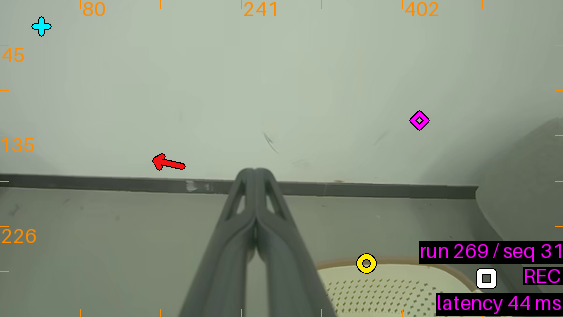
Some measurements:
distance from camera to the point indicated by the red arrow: 674 mm
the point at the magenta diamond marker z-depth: 638 mm
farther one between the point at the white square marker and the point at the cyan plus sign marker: the point at the white square marker
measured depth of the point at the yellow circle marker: 460 mm
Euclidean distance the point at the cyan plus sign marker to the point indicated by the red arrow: 351 mm
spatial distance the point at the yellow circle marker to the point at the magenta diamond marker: 348 mm
